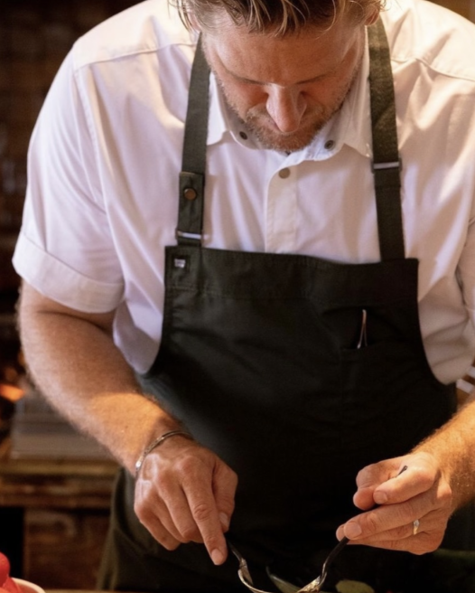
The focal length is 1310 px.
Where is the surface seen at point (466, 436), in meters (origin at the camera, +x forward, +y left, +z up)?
(1.67, -0.29, -0.18)

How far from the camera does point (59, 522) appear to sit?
2.93m

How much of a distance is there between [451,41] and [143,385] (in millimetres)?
695

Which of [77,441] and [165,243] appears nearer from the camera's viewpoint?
[165,243]

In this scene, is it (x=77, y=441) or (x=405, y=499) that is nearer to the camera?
(x=405, y=499)

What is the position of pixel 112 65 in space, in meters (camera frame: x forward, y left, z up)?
(1.91, 0.18, 0.34)

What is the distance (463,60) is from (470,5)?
200 cm

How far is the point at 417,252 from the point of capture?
1878mm

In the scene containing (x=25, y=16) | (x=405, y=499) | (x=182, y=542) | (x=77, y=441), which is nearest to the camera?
(x=405, y=499)

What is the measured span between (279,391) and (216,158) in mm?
350

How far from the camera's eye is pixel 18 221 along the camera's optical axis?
448 cm

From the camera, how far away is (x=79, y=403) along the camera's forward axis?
186 centimetres

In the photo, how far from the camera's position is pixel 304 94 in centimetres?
164

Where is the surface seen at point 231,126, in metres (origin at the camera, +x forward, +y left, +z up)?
(1.86, 0.01, 0.24)

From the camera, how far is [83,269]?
6.40 feet

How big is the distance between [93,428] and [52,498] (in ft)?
3.72

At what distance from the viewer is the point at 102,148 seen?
1.89 metres

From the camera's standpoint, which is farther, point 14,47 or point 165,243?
point 14,47

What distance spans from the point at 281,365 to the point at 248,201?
0.80ft

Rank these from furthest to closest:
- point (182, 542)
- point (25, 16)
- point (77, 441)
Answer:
point (25, 16) > point (77, 441) > point (182, 542)

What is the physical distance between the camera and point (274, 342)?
190 cm

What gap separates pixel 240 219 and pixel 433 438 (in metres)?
0.45

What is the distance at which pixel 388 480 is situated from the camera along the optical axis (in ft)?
4.97
